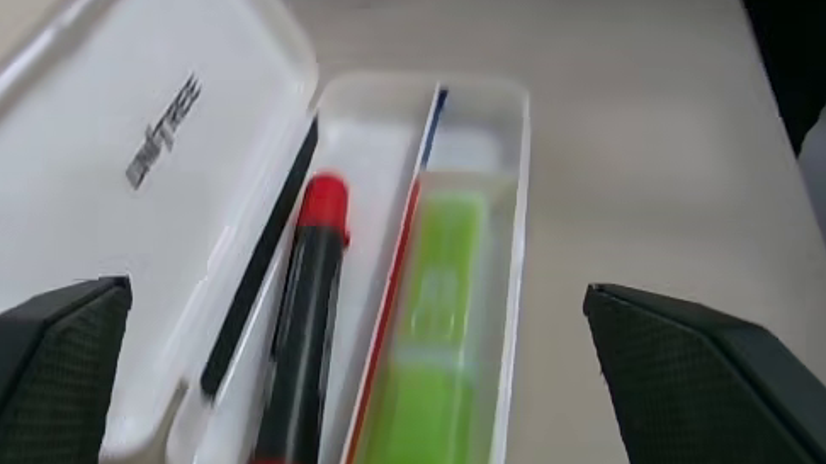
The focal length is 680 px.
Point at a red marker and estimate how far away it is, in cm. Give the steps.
Pixel: (301, 337)
Opposite edges: (274, 333), (331, 341)
Span in pixels = √((331 - 274)² + (341 - 333)²) = 58 px
Physical span ≈ 1.8 cm
Distance = focal length × physical span / span in pixels = 680 × 1.8 / 58 = 21.1 cm
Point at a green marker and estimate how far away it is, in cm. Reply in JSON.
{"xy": [424, 379], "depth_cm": 18.9}
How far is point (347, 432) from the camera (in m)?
0.191
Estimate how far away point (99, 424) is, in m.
0.088
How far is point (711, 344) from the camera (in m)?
0.072
